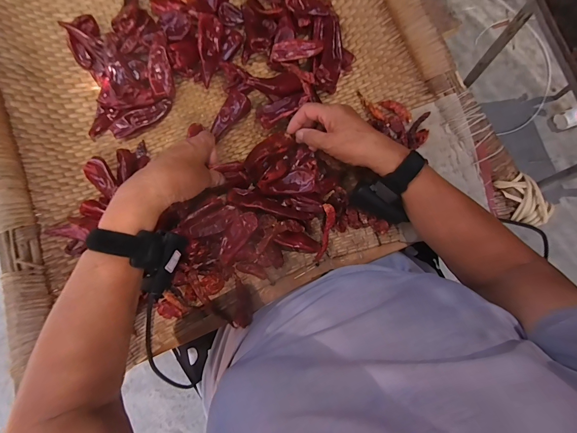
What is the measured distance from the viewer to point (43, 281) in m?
0.372

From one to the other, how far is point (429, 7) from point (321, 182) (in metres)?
0.373

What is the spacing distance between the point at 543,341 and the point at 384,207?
7.88 inches

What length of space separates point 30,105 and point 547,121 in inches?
52.93

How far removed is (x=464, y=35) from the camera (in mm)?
1083

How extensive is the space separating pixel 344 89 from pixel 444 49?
0.462 feet

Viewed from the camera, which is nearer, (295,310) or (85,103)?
(295,310)

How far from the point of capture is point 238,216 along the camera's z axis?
0.387 metres

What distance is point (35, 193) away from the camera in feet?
1.309

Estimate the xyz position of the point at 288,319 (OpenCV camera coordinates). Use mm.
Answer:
(0, 102, 311)

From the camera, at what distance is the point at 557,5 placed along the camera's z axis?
567 mm

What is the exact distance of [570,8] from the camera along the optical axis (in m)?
0.575

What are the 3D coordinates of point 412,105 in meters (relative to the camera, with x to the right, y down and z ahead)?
(0.179, -0.160, 0.451)

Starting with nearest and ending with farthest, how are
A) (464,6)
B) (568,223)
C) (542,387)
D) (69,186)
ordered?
1. (542,387)
2. (69,186)
3. (568,223)
4. (464,6)

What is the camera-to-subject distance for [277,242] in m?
0.394

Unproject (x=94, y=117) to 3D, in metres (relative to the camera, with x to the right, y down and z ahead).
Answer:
(-0.290, -0.147, 0.468)

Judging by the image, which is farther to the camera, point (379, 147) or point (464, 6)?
point (464, 6)

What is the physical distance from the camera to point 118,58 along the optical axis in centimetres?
44.6

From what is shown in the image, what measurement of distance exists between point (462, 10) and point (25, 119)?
135.1 centimetres

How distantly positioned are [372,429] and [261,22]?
0.521 metres

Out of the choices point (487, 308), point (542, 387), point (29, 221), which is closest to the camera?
point (542, 387)

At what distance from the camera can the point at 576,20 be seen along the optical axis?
578mm

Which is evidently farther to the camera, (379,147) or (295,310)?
(379,147)
